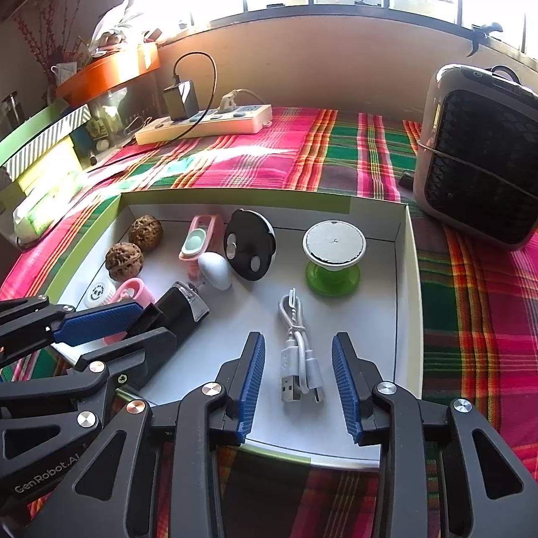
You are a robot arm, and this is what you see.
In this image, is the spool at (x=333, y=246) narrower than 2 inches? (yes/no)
yes
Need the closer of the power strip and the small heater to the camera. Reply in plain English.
The small heater.
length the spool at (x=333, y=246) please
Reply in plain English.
I'd put the spool at (x=333, y=246) at 1.7 inches.
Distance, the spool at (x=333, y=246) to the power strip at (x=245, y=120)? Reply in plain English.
Roughly 11.1 inches in a straight line.
